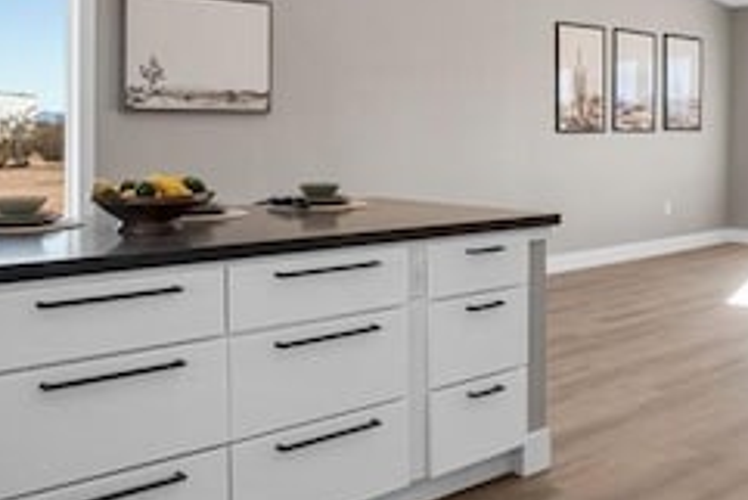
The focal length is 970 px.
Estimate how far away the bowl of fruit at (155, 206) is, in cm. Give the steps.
Edge pixels: (98, 207), (214, 191)
Real size ≈ 33.9 cm
Size in pixels = √((214 − 98)² + (207 − 191)²) = 117 px
Depth = focal length × real size ÷ size in pixels = 970 × 33.9 ÷ 117 = 281.1 cm
